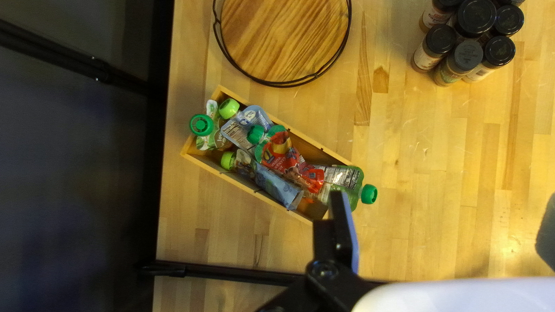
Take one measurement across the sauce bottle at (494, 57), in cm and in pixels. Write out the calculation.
Actual size ≈ 8.2 cm
Edge pixels: (479, 80), (508, 37)
Size in pixels = √((508 − 479)² + (80 − 37)²) = 52 px
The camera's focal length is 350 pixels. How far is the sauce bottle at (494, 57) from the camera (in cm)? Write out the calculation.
Depth = focal length × actual size ÷ size in pixels = 350 × 8.2 ÷ 52 = 55.2 cm
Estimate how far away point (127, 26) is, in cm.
79.4
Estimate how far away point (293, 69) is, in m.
0.63
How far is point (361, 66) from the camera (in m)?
0.64
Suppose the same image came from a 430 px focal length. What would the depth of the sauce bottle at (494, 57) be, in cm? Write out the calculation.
Depth = focal length × actual size ÷ size in pixels = 430 × 8.2 ÷ 52 = 67.8 cm
